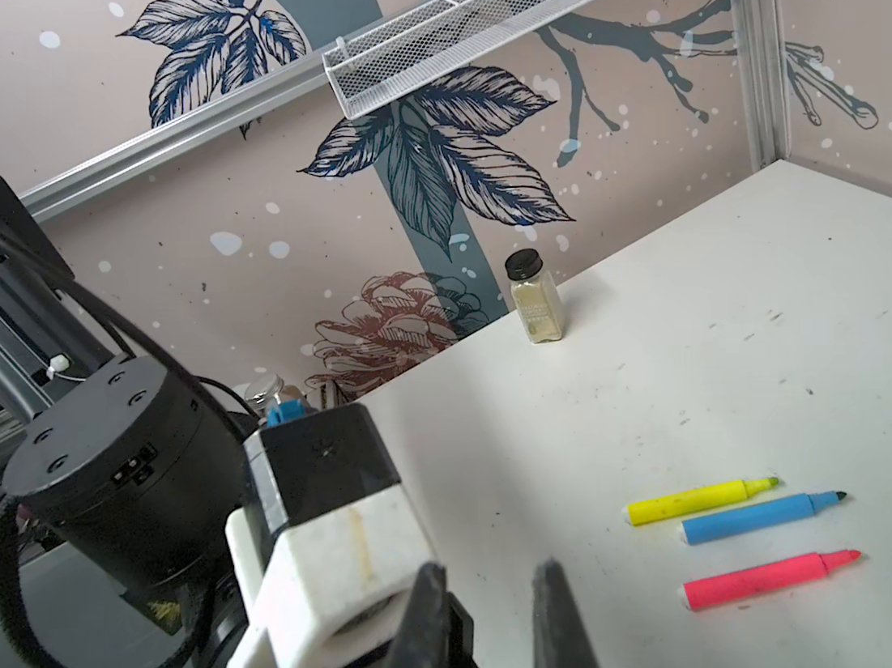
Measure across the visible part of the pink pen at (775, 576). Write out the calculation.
True size ~ 11.9 cm
Opposite edges: (686, 598), (860, 556)
Size in the image = sqrt((860 - 686)**2 + (598 - 556)**2) = 179 px
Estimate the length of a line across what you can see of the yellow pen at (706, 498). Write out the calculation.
True size ~ 12.0 cm
Opposite edges: (628, 517), (779, 482)
Size in the image = sqrt((779 - 628)**2 + (517 - 482)**2) = 155 px
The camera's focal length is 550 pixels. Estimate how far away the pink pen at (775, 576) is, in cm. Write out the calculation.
Distance from the camera = focal length * true size / size in the image = 550 * 11.9 / 179 = 36.6 cm
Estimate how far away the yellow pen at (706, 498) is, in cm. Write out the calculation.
Distance from the camera = focal length * true size / size in the image = 550 * 12.0 / 155 = 42.6 cm
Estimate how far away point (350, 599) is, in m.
0.108
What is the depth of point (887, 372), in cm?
47.1
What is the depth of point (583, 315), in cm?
68.0
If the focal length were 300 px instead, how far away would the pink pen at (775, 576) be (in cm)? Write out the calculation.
Distance from the camera = focal length * true size / size in the image = 300 * 11.9 / 179 = 19.9 cm
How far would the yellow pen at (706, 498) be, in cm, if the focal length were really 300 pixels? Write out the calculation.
Distance from the camera = focal length * true size / size in the image = 300 * 12.0 / 155 = 23.2 cm
